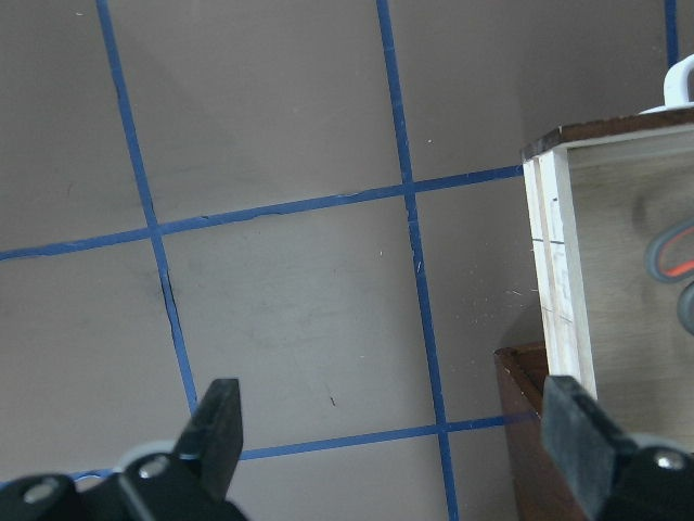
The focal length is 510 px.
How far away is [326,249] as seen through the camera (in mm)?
469

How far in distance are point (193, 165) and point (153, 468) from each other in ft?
1.30

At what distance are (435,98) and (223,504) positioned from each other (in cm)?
41.4

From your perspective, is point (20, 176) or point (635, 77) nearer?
point (635, 77)

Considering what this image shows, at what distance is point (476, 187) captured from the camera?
456 millimetres

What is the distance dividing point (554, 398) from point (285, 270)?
0.36m

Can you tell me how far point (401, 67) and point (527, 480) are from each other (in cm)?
36.9

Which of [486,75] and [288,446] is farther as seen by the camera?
[288,446]

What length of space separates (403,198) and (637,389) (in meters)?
0.24

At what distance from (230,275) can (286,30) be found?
223 millimetres

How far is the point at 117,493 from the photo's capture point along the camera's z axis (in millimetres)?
92

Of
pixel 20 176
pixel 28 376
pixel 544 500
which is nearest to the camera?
pixel 544 500

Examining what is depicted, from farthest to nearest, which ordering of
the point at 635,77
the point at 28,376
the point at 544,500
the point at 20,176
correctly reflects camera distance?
the point at 28,376
the point at 20,176
the point at 635,77
the point at 544,500

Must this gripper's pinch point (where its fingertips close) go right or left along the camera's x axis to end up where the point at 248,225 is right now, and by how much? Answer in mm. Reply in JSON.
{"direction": "left", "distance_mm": 110}

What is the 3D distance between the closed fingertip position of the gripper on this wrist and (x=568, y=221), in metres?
0.19

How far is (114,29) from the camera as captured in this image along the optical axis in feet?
1.45

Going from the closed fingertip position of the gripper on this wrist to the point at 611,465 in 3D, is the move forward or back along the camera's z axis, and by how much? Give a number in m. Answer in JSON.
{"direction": "back", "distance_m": 0.054}

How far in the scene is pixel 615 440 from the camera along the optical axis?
0.352 ft

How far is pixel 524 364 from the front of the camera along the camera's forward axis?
1.434ft

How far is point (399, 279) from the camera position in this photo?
18.57 inches

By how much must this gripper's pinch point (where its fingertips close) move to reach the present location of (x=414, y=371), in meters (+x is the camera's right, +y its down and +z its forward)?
(0.045, 0.069, 0.327)

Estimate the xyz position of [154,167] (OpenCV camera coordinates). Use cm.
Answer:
(-18.3, -8.3, 46.0)

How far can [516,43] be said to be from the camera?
17.08 inches

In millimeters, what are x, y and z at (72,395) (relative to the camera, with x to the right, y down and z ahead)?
(-281, 135, 500)

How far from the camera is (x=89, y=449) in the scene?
0.51 metres

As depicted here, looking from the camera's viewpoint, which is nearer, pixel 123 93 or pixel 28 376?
pixel 123 93

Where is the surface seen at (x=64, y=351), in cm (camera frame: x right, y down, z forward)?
(-28.4, 8.9, 49.2)
